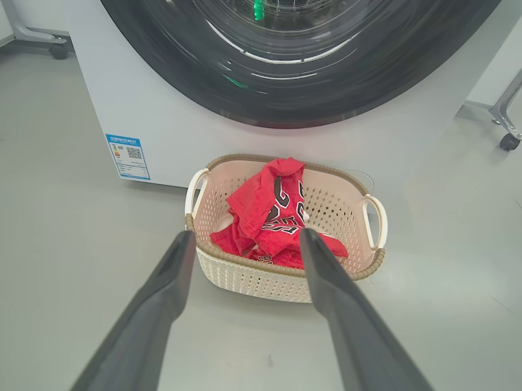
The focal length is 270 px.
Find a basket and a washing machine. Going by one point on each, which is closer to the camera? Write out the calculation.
Basket: at (336, 197), depth ≈ 45.3 cm
Washing machine: at (324, 82), depth ≈ 34.4 cm
Depths: 34.4 < 45.3
Closer to the camera: washing machine
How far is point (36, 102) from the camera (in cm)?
69.5
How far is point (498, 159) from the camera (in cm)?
86.4
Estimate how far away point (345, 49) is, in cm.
32.7
